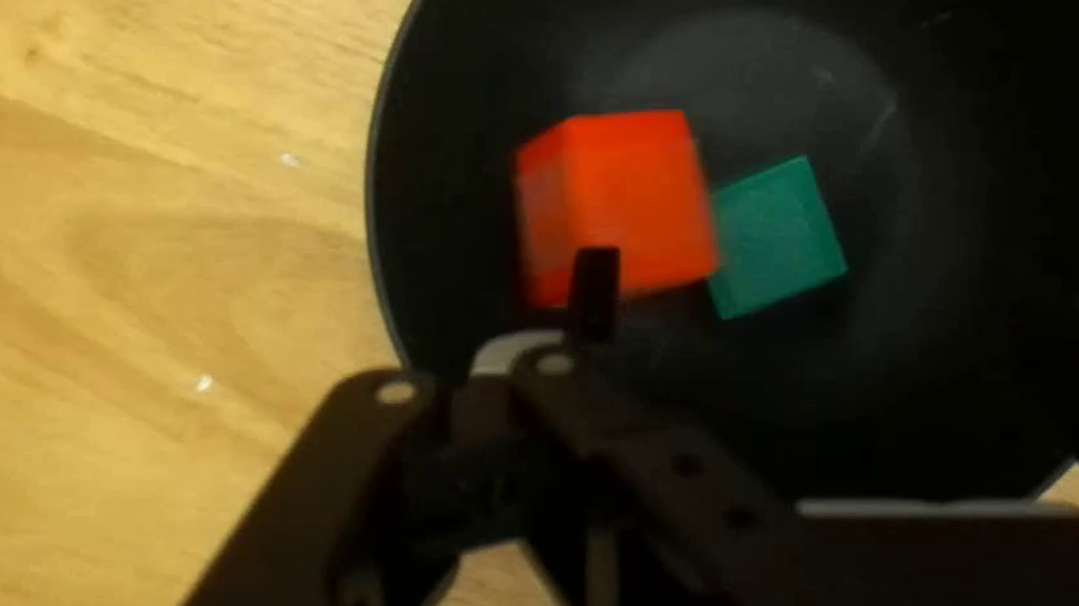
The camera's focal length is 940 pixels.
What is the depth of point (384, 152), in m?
0.193
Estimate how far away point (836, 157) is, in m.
0.259
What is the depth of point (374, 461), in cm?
9.9
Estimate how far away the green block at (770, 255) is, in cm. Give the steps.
Real span ≈ 3.3 cm
Endpoints: (741, 178), (786, 298)
Span in pixels = √((786 − 741)² + (298 − 178)²) = 128 px
Distance from the camera = focal length × real span / span in pixels = 940 × 3.3 / 128 = 24.2 cm
